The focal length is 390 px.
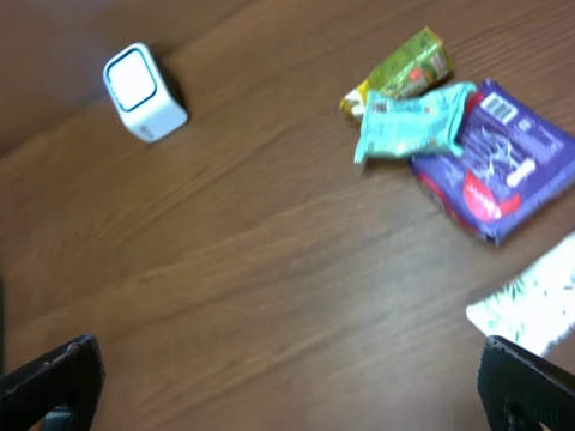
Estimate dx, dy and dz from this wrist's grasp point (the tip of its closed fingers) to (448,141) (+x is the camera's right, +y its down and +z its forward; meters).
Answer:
(0.159, -0.107, 0.287)

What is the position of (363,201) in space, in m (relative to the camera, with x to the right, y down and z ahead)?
(0.094, -0.017, 0.482)

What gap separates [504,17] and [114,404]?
73.4 cm

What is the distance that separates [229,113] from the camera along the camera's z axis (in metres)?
0.603

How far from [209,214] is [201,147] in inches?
4.44

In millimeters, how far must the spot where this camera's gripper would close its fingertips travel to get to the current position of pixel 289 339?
401

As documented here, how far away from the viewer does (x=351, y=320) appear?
45.3 cm

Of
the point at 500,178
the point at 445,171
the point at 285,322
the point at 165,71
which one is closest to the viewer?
the point at 500,178

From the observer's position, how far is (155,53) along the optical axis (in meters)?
0.696

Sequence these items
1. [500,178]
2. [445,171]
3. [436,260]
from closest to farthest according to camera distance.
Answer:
[500,178], [445,171], [436,260]

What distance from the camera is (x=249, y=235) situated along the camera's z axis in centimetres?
53.5

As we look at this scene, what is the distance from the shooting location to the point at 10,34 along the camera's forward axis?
0.599 m

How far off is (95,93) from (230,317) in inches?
20.50

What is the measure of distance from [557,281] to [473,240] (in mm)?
86

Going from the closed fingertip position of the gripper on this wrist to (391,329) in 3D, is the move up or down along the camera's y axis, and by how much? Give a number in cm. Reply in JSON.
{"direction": "down", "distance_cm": 9.4}

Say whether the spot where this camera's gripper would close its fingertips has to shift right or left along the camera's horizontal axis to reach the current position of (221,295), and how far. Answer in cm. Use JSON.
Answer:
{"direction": "left", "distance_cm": 9.1}

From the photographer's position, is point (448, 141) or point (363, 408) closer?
point (448, 141)

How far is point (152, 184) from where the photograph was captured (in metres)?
0.630

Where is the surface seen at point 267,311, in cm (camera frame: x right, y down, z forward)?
(-2.5, 12.3, 49.8)

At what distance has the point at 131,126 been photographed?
1.978 feet

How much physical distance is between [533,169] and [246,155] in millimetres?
362

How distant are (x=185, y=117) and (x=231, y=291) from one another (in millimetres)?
291

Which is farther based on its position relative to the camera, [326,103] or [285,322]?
[326,103]

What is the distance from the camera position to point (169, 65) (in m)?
0.685

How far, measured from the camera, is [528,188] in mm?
364

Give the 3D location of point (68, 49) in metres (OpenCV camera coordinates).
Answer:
(-0.367, -0.279, 0.647)

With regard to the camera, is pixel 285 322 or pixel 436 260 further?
pixel 285 322
